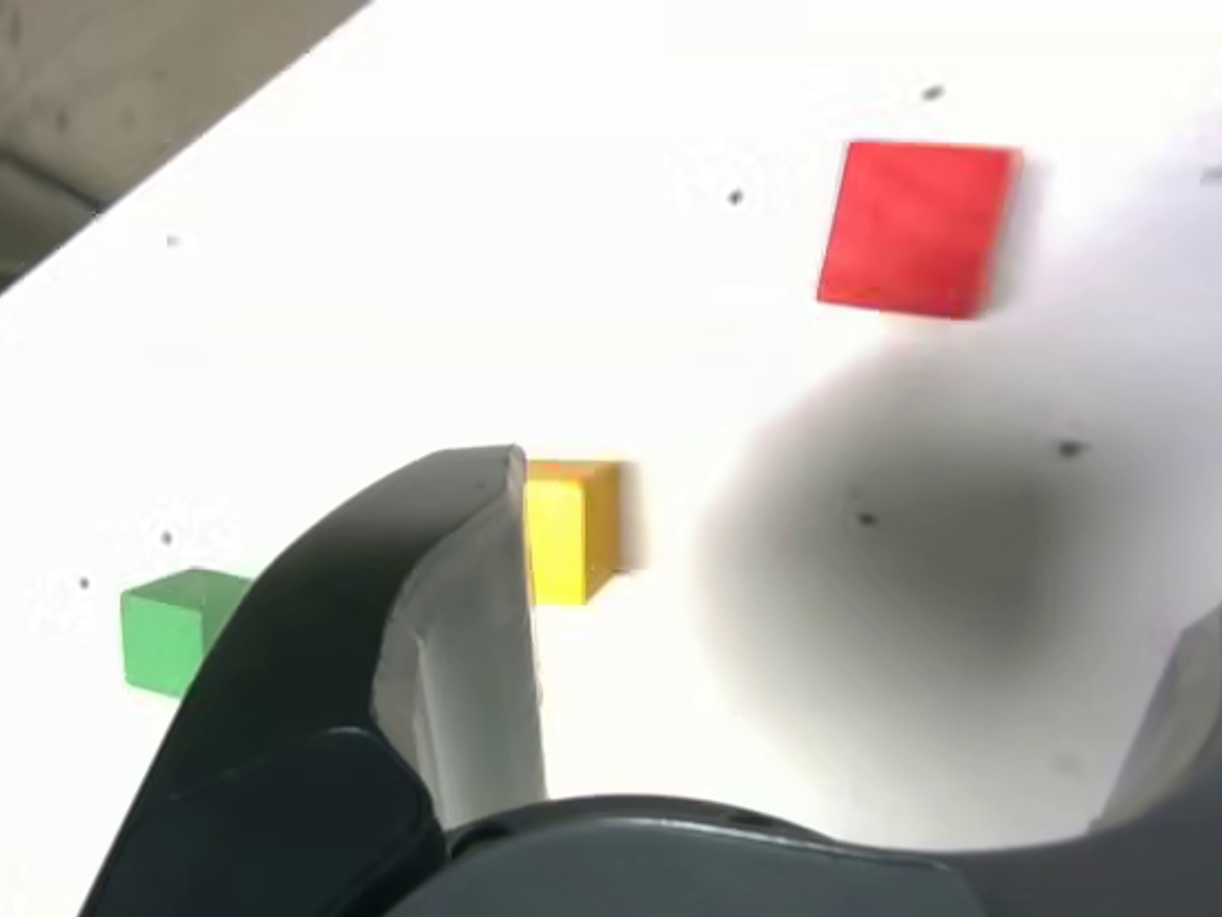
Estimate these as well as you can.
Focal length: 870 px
narrower than 2 cm, the red cube @ x=915, y=228?
No
Camera distance of the red cube @ x=915, y=228 (centimeters)? Tell me briefly.
That's 21.2 cm.
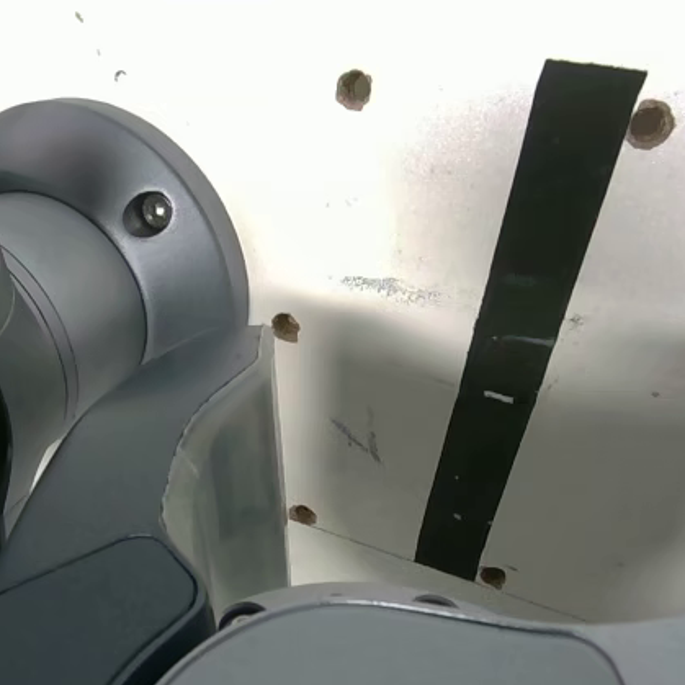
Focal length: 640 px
Camera distance of the black strip (centimeters)? Tell me briefly.
That's 13.4 cm.
